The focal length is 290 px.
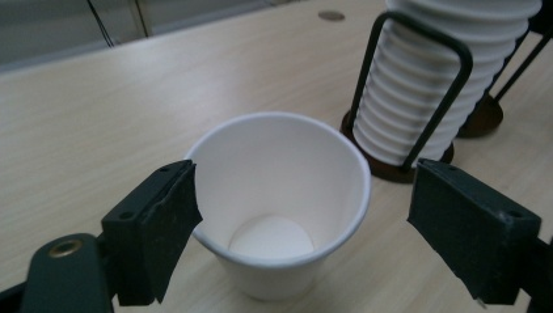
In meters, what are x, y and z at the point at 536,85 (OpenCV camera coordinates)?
(0.341, -0.093, 0.371)

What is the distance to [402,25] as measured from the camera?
0.172 m

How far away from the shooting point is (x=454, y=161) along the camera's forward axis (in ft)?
0.884

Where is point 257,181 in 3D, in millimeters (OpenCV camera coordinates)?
(-13, 17, 192)

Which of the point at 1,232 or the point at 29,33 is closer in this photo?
the point at 1,232

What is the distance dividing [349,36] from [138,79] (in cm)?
31.0

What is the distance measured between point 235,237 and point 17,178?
0.611 ft

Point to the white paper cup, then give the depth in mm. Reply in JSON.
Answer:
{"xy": [281, 197], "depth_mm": 204}

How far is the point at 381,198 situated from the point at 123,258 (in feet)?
0.699

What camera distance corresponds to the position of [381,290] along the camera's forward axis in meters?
0.188

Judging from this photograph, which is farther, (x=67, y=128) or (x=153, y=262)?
(x=67, y=128)

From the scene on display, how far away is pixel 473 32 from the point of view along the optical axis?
0.520 feet

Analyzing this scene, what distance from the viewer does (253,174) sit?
0.188 meters

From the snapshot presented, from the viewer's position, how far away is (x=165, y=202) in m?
0.072

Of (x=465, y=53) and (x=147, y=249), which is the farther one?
(x=465, y=53)

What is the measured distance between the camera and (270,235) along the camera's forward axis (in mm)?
209

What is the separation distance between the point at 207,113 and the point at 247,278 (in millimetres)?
207

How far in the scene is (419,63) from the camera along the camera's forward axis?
18.3 centimetres
